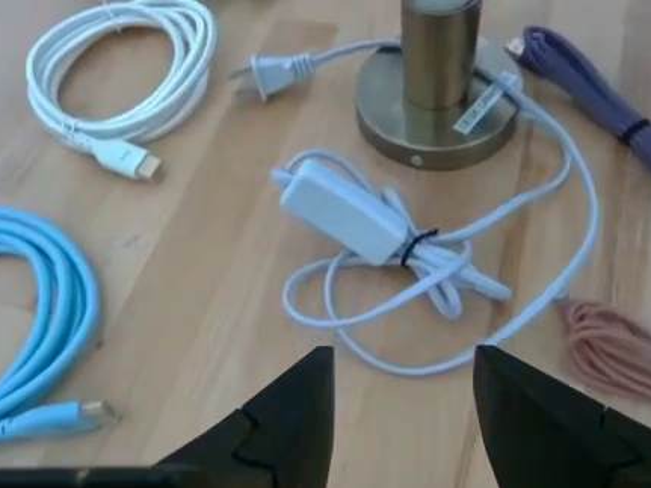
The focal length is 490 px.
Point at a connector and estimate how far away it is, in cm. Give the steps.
Pixel: (277, 73)
Edges: (245, 86), (306, 53)
Span in the image = √((306 − 245)² + (86 − 53)²) = 69 px
True span ≈ 4.5 cm
Depth = focal length × true span ÷ span in the image = 490 × 4.5 ÷ 69 = 32.0 cm
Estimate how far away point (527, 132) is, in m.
0.28
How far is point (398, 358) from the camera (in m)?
0.23
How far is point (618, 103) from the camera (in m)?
0.27
